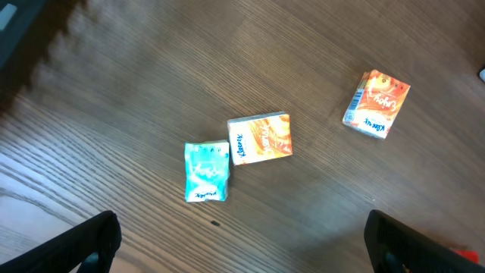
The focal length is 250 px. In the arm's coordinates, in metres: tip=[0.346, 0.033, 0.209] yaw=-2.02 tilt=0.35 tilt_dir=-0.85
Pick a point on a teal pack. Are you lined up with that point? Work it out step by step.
Teal pack: at (208, 154)
Going straight down, the gripper lands at: (219, 144)
Gap right in the picture: about -0.013 m
Gap up in the picture: about -0.011 m
Picture right, in the arm's axes = (cos(yaw), sin(yaw)) = (cos(-2.02), sin(-2.02)) = (-0.434, -0.901)
Picture up, in the arm's axes = (-sin(yaw), cos(yaw)) = (0.901, -0.434)
Move = gap right * picture right + gap up * picture up = -0.013 * (-0.434, -0.901) + (-0.011) * (0.901, -0.434) = (-0.004, 0.016) m
Target = tip + move = (0.346, 0.033) + (-0.004, 0.016) = (0.342, 0.049) m
Length of the move = sqrt((-0.004)^2 + 0.016^2) = 0.016 m
Lined up (within 0.02 m)? 0.016 < 0.02, so yes
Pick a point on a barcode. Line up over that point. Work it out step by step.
Barcode: at (356, 99)
Going straight down, the gripper lands at: (219, 144)
Gap right in the picture: about 0.174 m
Gap up in the picture: about 0.052 m
Picture right, in the arm's axes = (cos(yaw), sin(yaw)) = (cos(-2.02), sin(-2.02)) = (-0.434, -0.901)
Picture up, in the arm's axes = (-sin(yaw), cos(yaw)) = (0.901, -0.434)
Move = gap right * picture right + gap up * picture up = 0.174 * (-0.434, -0.901) + 0.052 * (0.901, -0.434) = (-0.029, -0.179) m
Target = tip + move = (0.346, 0.033) + (-0.029, -0.179) = (0.317, -0.146) m
Length of the move = sqrt((-0.029)^2 + (-0.179)^2) = 0.181 m
Already lined up (within 0.02 m)? 0.181 >= 0.02, so no
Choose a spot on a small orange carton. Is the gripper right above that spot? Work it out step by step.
Small orange carton: at (377, 99)
Going straight down, the gripper lands at: (219, 144)
Gap right in the picture: about 0.192 m
Gap up in the picture: about 0.053 m
Picture right, in the arm's axes = (cos(yaw), sin(yaw)) = (cos(-2.02), sin(-2.02)) = (-0.434, -0.901)
Picture up, in the arm's axes = (-sin(yaw), cos(yaw)) = (0.901, -0.434)
Move = gap right * picture right + gap up * picture up = 0.192 * (-0.434, -0.901) + 0.053 * (0.901, -0.434) = (-0.036, -0.196) m
Target = tip + move = (0.346, 0.033) + (-0.036, -0.196) = (0.310, -0.163) m
Length of the move = sqrt((-0.036)^2 + (-0.196)^2) = 0.199 m
Lined up (within 0.02 m)? 0.199 >= 0.02, so no
